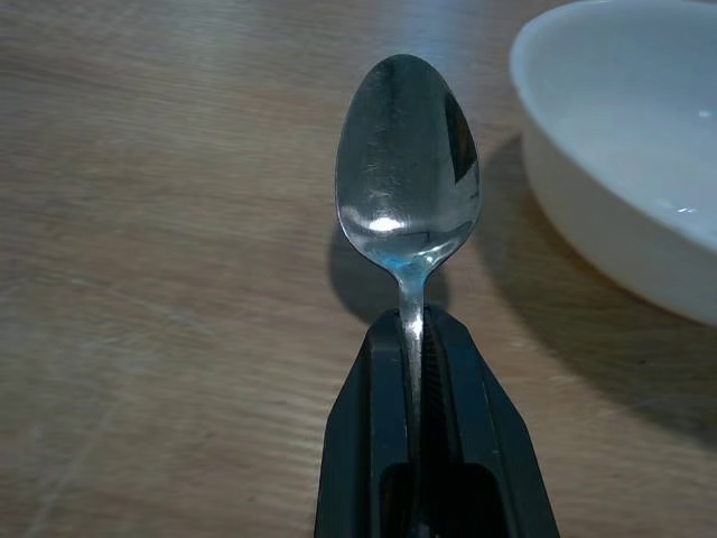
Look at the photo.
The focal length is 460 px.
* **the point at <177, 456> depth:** 11 centimetres
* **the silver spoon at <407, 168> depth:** 12 centimetres
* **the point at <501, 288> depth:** 14 centimetres
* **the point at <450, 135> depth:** 12 centimetres
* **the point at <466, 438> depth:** 7 centimetres
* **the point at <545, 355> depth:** 13 centimetres
